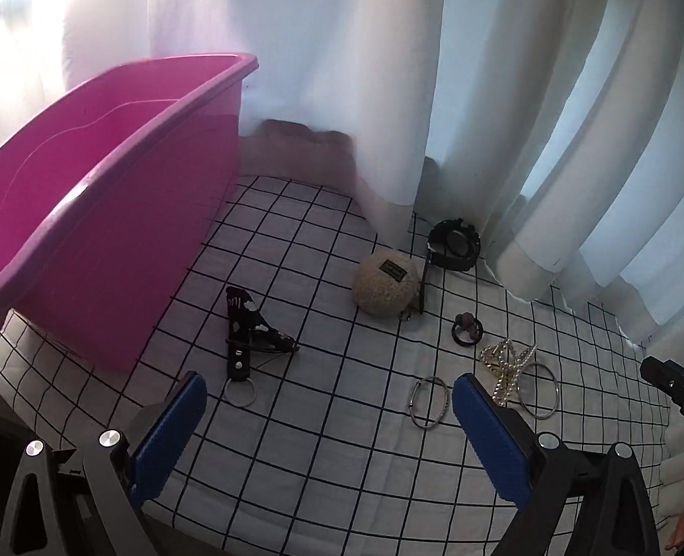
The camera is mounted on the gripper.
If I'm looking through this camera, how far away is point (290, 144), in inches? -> 15.4 in.
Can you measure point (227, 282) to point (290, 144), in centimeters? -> They're about 21.0 cm apart.
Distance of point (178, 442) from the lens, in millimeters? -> It's roughly 77 mm from the lens.
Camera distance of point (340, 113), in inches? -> The depth is 13.7 in.
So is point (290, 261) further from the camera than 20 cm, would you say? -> Yes.
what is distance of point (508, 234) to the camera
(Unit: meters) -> Maybe 0.345 m.
